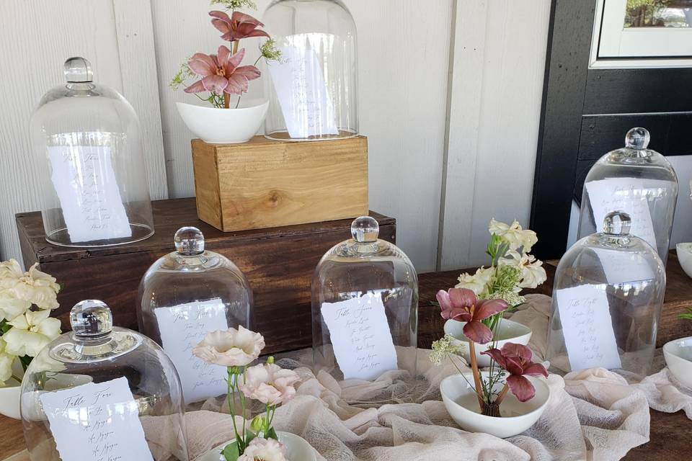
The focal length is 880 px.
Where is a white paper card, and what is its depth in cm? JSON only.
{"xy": [186, 338], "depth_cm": 123.8}
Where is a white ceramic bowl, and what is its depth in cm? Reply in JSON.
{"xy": [507, 408], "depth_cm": 119.4}
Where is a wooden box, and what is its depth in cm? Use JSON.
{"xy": [250, 250], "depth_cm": 136.2}
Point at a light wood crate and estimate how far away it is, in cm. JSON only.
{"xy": [280, 182], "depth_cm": 138.3}
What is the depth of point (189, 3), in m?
1.583
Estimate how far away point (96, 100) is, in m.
1.321
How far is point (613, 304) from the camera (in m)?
1.367
